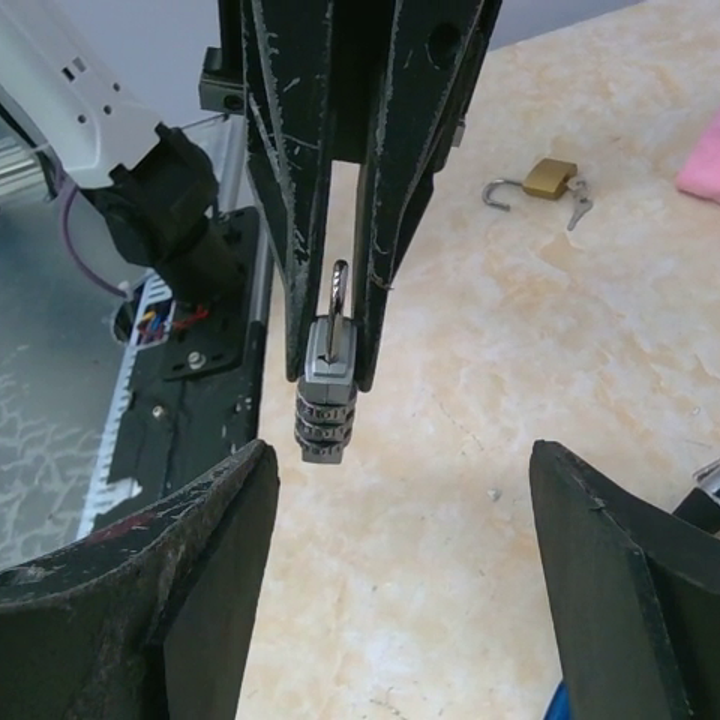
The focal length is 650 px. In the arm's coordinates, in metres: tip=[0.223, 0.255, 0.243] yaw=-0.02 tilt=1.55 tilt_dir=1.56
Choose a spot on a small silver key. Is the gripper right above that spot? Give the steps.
Small silver key: at (576, 186)
Spot straight below the gripper: (534, 686)
Gap right in the image ≈ 0.076 m
Gap up in the image ≈ 0.367 m
Image right, in the arm's axes = (cos(yaw), sin(yaw)) = (cos(-0.02), sin(-0.02)) = (1.000, -0.020)
Image up, in the arm's axes = (-sin(yaw), cos(yaw)) = (0.020, 1.000)
Move = gap right * image right + gap up * image up = 0.076 * (1.000, -0.020) + 0.367 * (0.020, 1.000) = (0.083, 0.365) m
Target = tip + move = (0.223, 0.255) + (0.083, 0.365) = (0.306, 0.620) m
Length of the move = sqrt(0.083^2 + 0.365^2) = 0.374 m
Lined up (within 0.02 m)? 0.374 >= 0.02, so no
